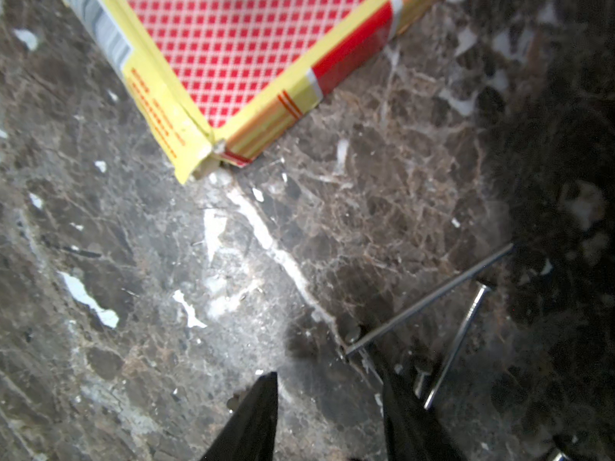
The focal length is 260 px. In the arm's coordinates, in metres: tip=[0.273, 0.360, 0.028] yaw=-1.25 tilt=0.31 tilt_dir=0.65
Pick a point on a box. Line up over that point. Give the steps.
Box: at (224, 68)
Going straight down, the gripper lands at: (331, 363)
Offset right in the picture ≈ -0.028 m
Offset up in the picture ≈ 0.096 m
Picture right, in the arm's axes = (cos(yaw), sin(yaw)) = (cos(-1.25), sin(-1.25)) = (0.315, -0.949)
Picture up, in the arm's axes = (-sin(yaw), cos(yaw)) = (0.949, 0.315)
Move = offset right * picture right + offset up * picture up = -0.028 * (0.315, -0.949) + 0.096 * (0.949, 0.315) = (0.082, 0.057) m
Goal = tip + move = (0.273, 0.360) + (0.082, 0.057) = (0.355, 0.417) m
Length of the move = sqrt(0.082^2 + 0.057^2) = 0.100 m
Lined up to begin with (within 0.02 m)? 0.100 >= 0.02, so no
